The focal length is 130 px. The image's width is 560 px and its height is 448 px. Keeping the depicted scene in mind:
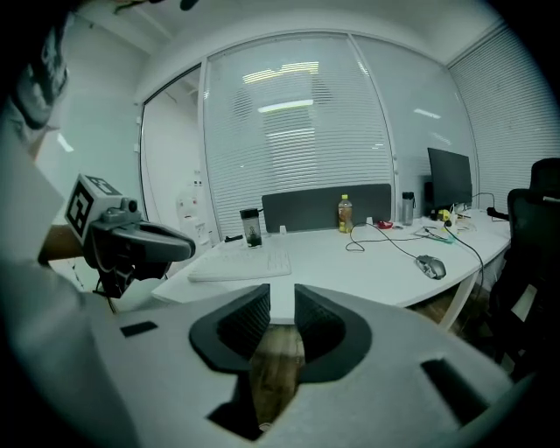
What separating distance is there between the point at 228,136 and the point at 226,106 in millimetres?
258

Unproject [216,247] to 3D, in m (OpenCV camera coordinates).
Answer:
(-0.379, 0.160, 0.722)

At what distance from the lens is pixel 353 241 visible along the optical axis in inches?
22.09

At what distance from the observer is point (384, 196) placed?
0.684 metres

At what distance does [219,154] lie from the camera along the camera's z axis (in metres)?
0.803

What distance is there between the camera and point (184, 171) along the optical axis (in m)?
1.876

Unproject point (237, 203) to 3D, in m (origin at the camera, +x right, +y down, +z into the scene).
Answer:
(-0.291, -0.111, 0.853)

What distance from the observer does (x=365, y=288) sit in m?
0.284

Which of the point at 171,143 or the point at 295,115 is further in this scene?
the point at 171,143

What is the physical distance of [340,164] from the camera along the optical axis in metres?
0.725

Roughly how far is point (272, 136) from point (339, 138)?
41.1cm

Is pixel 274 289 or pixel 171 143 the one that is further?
pixel 171 143

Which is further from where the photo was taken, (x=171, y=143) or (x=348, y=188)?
(x=171, y=143)

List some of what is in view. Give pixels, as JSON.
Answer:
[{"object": "mouse", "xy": [430, 267]}]

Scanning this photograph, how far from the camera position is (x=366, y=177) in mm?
718

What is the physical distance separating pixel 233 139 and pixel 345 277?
968 millimetres

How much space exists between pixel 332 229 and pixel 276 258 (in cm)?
46.3

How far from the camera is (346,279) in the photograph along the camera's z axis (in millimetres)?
333
